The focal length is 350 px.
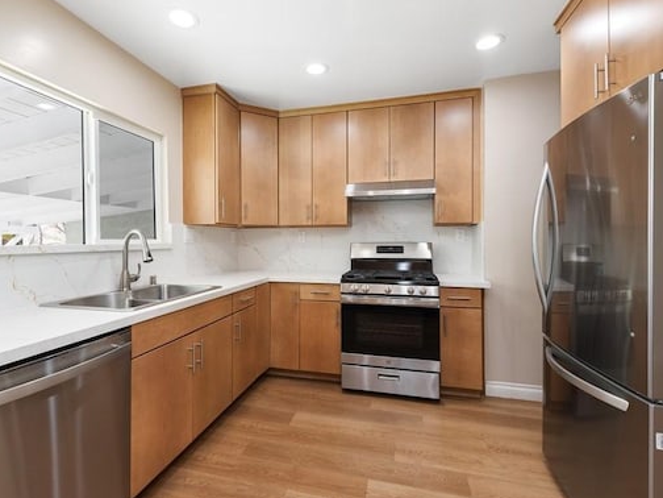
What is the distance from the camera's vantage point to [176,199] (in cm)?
275

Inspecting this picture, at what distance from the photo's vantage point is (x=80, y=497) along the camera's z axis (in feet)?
4.04

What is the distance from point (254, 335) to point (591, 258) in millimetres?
2202

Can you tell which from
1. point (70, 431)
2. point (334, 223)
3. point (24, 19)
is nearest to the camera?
point (70, 431)

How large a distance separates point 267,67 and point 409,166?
1.41 metres

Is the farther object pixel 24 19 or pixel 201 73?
pixel 201 73

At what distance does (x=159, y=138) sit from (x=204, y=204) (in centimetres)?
60

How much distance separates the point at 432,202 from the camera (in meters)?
3.26

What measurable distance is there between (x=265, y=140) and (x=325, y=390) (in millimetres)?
2288

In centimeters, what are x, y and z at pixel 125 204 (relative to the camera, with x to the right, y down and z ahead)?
(-144, -31, 234)

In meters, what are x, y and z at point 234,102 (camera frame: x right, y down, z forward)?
(-0.87, -1.31, 3.03)

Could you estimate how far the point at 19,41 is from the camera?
1512mm

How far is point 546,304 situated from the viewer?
180 cm

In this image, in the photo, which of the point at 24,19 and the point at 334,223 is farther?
the point at 334,223

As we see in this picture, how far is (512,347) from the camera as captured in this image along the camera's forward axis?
2762 millimetres

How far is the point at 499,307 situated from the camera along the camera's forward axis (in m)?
2.77

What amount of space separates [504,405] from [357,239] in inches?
70.1

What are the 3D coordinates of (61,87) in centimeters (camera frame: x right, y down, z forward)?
(-143, -85, 173)

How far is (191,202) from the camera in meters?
2.81

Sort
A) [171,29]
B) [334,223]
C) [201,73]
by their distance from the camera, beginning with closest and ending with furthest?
[171,29], [201,73], [334,223]

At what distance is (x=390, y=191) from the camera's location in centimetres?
294

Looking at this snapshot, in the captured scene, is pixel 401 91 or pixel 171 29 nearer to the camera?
pixel 171 29

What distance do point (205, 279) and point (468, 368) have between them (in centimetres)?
214
